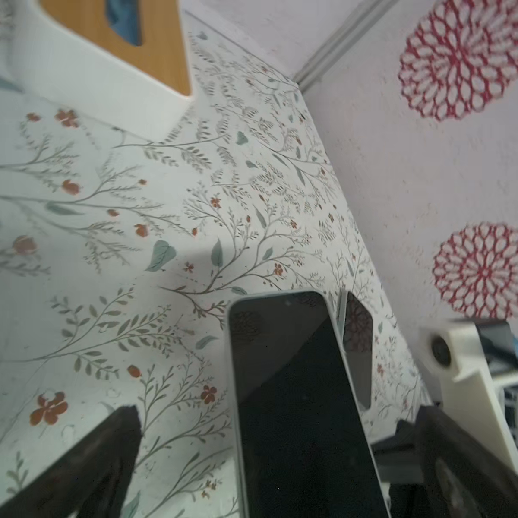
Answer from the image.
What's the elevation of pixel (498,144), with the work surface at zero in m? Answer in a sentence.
Pixel (498,144) is 0.256 m above the work surface.
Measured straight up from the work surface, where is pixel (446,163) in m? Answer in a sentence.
Pixel (446,163) is 0.177 m above the work surface.
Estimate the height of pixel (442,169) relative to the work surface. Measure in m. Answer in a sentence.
Measured up from the work surface, pixel (442,169) is at 0.167 m.
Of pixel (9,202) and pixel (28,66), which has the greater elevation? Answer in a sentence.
The one that's higher is pixel (28,66).
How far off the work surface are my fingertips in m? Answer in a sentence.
The tool tip's height over the work surface is 0.142 m.
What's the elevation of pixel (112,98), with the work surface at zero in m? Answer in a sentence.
Measured up from the work surface, pixel (112,98) is at 0.029 m.
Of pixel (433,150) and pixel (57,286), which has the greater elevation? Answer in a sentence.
Of pixel (433,150) and pixel (57,286), pixel (433,150) is higher.
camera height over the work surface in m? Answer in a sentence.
The camera is 0.219 m above the work surface.
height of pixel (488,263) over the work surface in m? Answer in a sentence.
Measured up from the work surface, pixel (488,263) is at 0.165 m.
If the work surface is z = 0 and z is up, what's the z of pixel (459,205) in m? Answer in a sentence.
Measured up from the work surface, pixel (459,205) is at 0.165 m.
